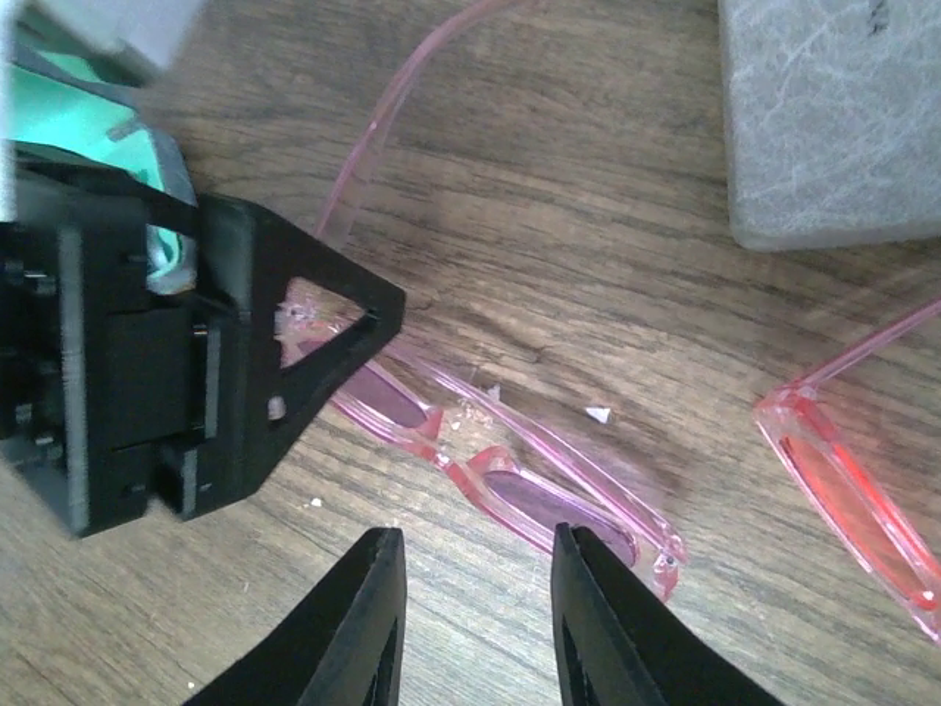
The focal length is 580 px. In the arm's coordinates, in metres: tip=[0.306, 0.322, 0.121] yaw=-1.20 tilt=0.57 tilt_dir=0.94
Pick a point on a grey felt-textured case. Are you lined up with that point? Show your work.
Grey felt-textured case: at (831, 80)
Spot straight below the gripper: (578, 466)
Offset right in the image ≈ 0.069 m
Offset up in the image ≈ 0.102 m
Image right, in the arm's axes = (cos(yaw), sin(yaw)) = (cos(-1.20), sin(-1.20)) = (0.362, -0.932)
Image up, in the arm's axes = (-sin(yaw), cos(yaw)) = (0.932, 0.362)
Move = offset right · image right + offset up · image up = 0.069 · (0.362, -0.932) + 0.102 · (0.932, 0.362) = (0.120, -0.027) m
Goal = tip + move = (0.306, 0.322) + (0.120, -0.027) = (0.426, 0.295) m
Distance to move = √(0.120² + (-0.027)²) = 0.123 m
Lined up (within 0.02 m)? 0.123 ≥ 0.02, so no
